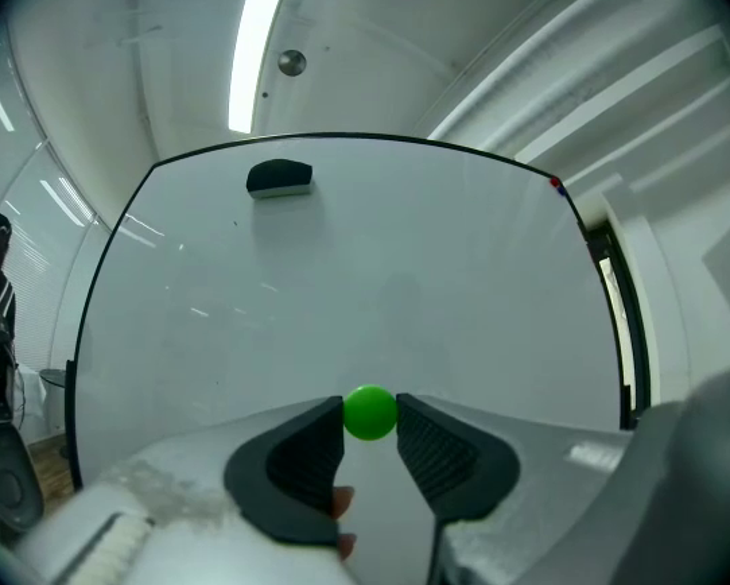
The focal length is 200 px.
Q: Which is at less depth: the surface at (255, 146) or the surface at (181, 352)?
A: surface at (181, 352)
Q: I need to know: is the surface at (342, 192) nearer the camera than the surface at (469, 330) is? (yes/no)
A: No.
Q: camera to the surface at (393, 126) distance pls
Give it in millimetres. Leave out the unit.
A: 1481
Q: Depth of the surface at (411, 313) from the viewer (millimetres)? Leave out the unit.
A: 263
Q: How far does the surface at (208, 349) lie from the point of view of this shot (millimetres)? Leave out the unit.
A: 231
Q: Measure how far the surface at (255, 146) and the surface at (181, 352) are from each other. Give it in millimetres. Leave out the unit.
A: 446
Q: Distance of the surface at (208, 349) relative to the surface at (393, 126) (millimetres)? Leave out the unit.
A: 2045
